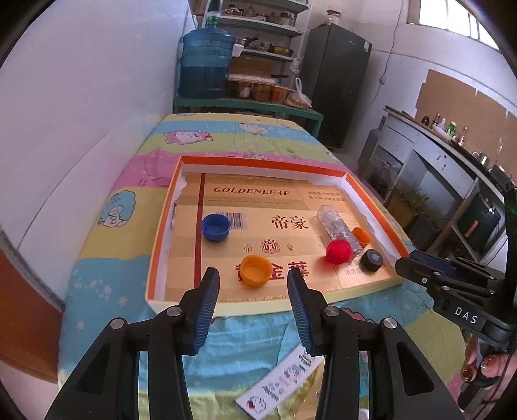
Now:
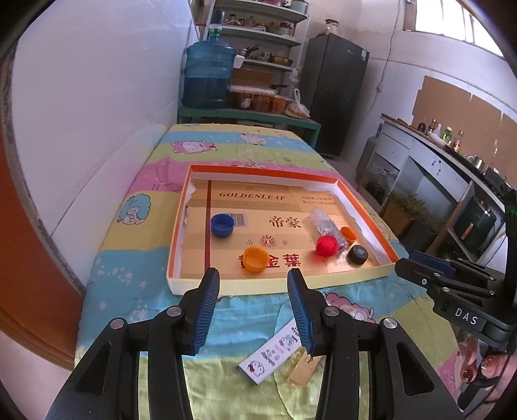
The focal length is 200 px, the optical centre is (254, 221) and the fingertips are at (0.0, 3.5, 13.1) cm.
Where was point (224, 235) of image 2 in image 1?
[218, 240]
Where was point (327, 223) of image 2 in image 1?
[338, 223]
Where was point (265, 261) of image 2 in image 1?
[267, 272]
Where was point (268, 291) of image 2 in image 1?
[270, 310]
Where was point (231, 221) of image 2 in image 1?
[227, 222]
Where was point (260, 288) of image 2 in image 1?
[261, 305]
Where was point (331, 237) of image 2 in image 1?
[344, 241]
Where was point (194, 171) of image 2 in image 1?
[185, 163]
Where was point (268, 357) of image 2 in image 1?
[271, 391]
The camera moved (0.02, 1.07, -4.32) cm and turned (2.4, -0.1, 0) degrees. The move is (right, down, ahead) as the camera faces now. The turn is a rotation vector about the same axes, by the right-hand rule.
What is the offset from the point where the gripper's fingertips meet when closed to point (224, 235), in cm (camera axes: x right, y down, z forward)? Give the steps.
Same point in image 1: (218, 240)
Lens distortion: small
Corrected for the turn = (218, 240) rotated by (-2.4, 0.1, 0) degrees = (218, 248)
Shift in y = 248 - 235 = 13 px
Pixels from centre = 248 - 221 = 27 px
Depth = (focal length * move down - pixels from centre * move ahead) / shift = (200 * 1.07 - 27 * (-4.32)) / 13 = (214 - (-116.64)) / 13 = 330.64 / 13 = 25.4 cm
Right of the camera = (x - centre x) * depth / focal length = (224 - 254) * 25.4 / 200 = -3.8 cm
Down from the camera = (y - centre y) * depth / focal length = (235 - 221) * 25.4 / 200 = 1.8 cm
From the fingertips = (right, down, depth) - fingertips = (-3.8, 1.8, 25.4) - (0.0, 3.5, 13.1) = (-3.8, -1.7, 12.3) cm
Between the fingers? no
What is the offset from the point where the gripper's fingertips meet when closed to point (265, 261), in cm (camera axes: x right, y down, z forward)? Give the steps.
Same point in image 1: (267, 272)
Lens distortion: small
Corrected for the turn = (267, 272) rotated by (-2.4, 0.1, 0) degrees = (268, 281)
Shift in y = 281 - 261 = 20 px
Pixels from centre = 281 - 221 = 60 px
Depth = (focal length * move down - pixels from centre * move ahead) / shift = (200 * 1.07 - 60 * (-4.32)) / 20 = (214 - (-259.2)) / 20 = 473.2 / 20 = 23.7 cm
Right of the camera = (x - centre x) * depth / focal length = (265 - 254) * 23.7 / 200 = 1.3 cm
Down from the camera = (y - centre y) * depth / focal length = (261 - 221) * 23.7 / 200 = 4.7 cm
From the fingertips = (right, down, depth) - fingertips = (1.3, 4.7, 23.7) - (0.0, 3.5, 13.1) = (1.3, 1.2, 10.6) cm
Between the fingers? no
